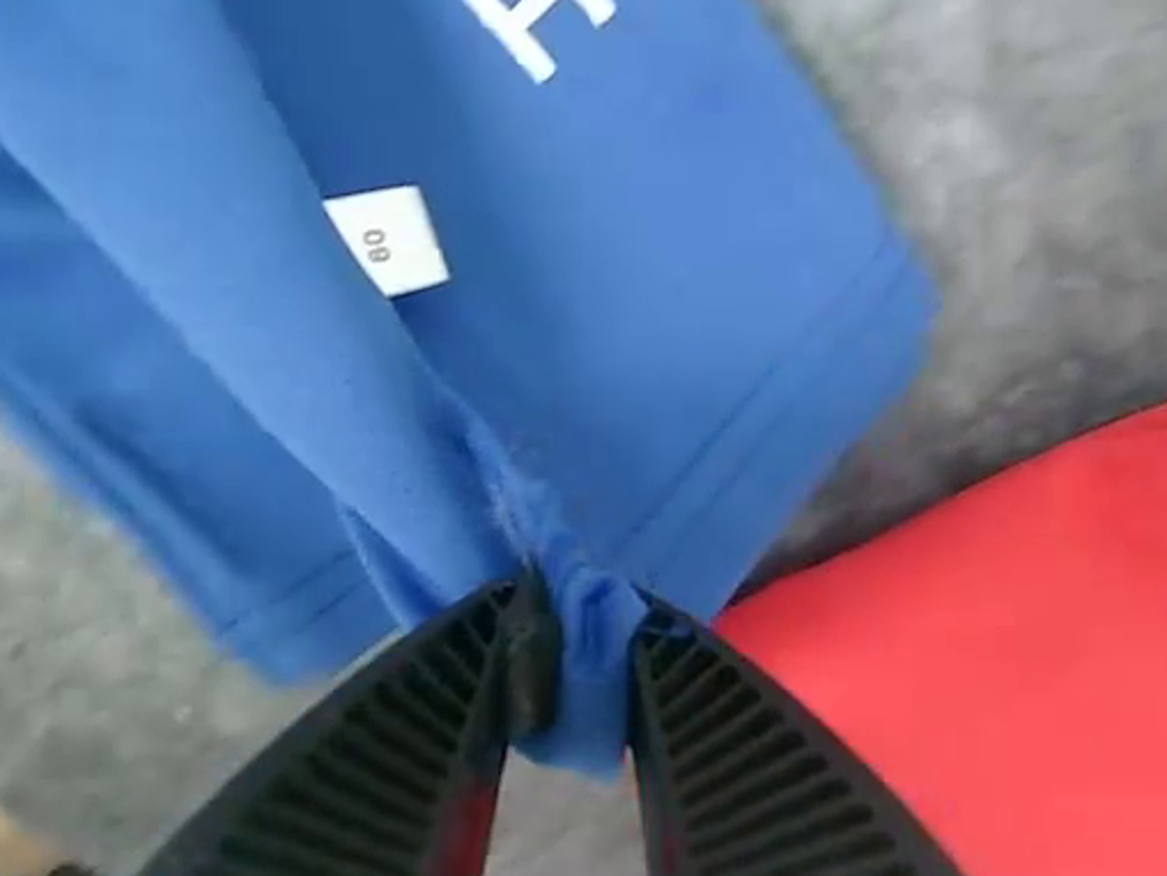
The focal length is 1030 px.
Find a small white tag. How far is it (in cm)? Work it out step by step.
Pixel: (387, 240)
Edges: (370, 192), (405, 292)
Apparent size = √((405 - 370)² + (292 - 192)²) = 106 px
Physical size ≈ 1.8 cm
Depth = focal length × physical size / apparent size = 1030 × 1.8 / 106 = 17.5 cm
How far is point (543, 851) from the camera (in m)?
0.241
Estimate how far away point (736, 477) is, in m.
0.198
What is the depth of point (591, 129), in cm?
18.6
